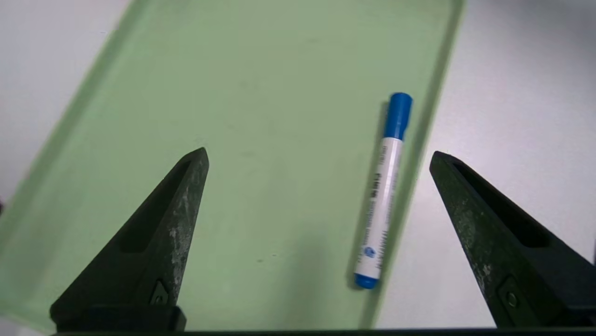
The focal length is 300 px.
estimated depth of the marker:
0.21 m
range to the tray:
0.25 m
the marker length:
0.14 m
